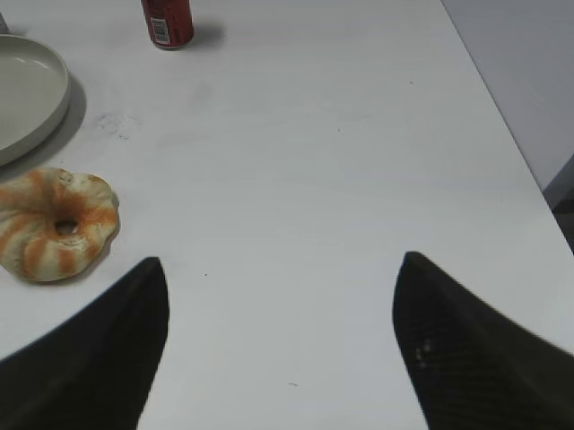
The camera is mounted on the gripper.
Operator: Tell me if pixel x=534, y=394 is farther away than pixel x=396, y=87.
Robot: Nope.
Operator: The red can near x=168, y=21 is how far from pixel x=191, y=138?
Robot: Approximately 6.4 inches.
